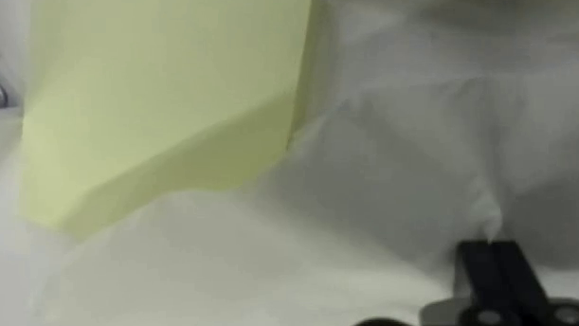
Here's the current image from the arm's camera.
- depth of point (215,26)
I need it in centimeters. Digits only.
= 17.3
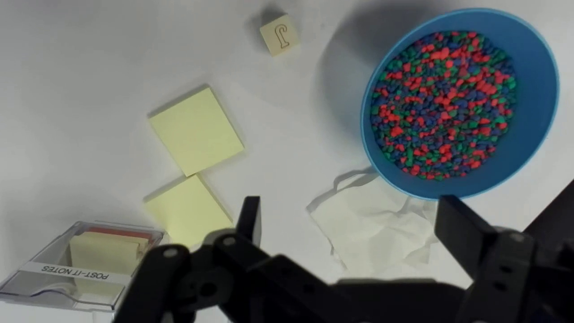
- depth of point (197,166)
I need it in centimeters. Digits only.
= 37.2
